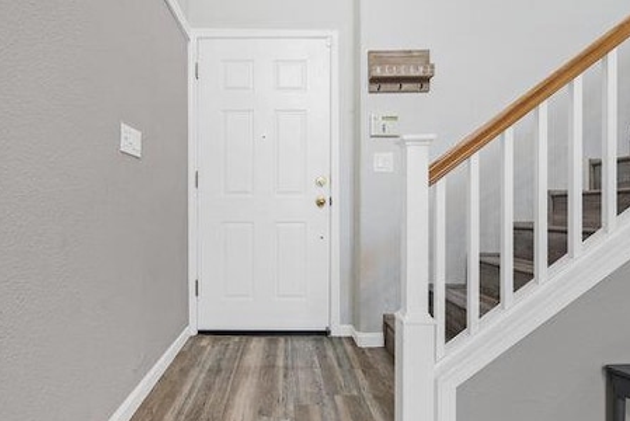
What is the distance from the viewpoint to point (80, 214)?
116 cm

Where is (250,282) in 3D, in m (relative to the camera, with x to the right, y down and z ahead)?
(-0.46, 0.50, 2.70)

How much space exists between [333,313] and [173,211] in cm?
126

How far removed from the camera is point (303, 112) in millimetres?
2739

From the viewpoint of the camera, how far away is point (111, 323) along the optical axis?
1.36m

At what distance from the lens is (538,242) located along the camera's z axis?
4.92 ft

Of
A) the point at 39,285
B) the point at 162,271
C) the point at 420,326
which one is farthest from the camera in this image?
the point at 162,271

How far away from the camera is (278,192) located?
8.95 ft

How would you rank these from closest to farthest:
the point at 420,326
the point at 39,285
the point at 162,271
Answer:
the point at 39,285 → the point at 420,326 → the point at 162,271

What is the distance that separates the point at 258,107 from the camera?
2.72 m

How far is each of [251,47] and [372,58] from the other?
2.69 feet

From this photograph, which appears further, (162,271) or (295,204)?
(295,204)

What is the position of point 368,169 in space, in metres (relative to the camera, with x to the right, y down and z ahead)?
(0.33, -0.26, 2.60)

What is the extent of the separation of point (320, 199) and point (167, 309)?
4.00 ft

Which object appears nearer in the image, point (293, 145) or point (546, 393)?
point (546, 393)

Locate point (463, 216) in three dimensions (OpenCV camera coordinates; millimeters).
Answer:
(946, 45, 2669)

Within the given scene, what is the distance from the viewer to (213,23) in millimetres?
2684

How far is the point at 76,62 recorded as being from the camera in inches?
45.4

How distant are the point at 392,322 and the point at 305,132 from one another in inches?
53.4

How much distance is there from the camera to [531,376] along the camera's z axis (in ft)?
4.89

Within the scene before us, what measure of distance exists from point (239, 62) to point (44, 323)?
2.20 meters

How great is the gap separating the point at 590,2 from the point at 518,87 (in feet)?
2.37

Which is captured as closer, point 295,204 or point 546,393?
point 546,393
